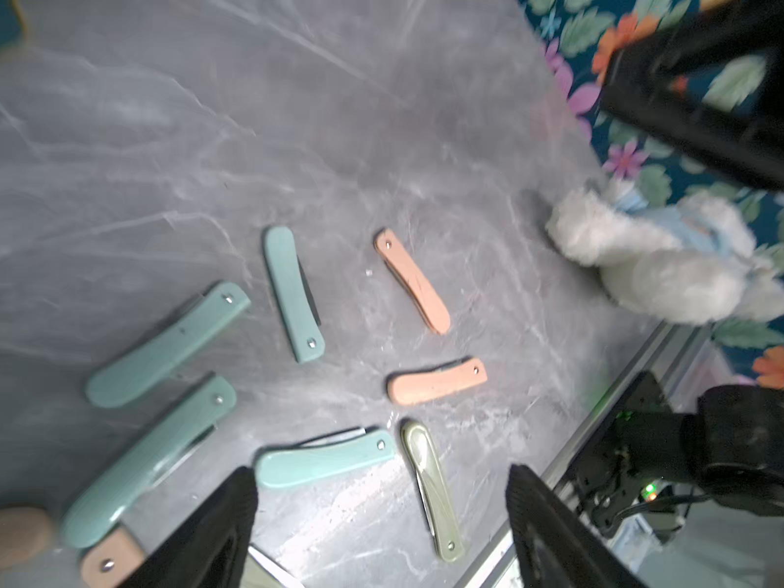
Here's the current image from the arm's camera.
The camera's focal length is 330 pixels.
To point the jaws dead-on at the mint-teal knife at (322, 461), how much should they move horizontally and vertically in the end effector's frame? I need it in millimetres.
The gripper should go 45mm to the left and 109mm down.
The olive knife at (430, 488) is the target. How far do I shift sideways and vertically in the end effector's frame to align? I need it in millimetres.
The alignment correction needed for the olive knife at (430, 488) in gripper coordinates is 32mm to the right and 147mm down.
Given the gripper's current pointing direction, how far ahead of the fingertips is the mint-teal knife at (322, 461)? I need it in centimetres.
Estimated 9.2cm.
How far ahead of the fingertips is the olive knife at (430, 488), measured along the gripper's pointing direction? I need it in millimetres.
Looks like 99mm.
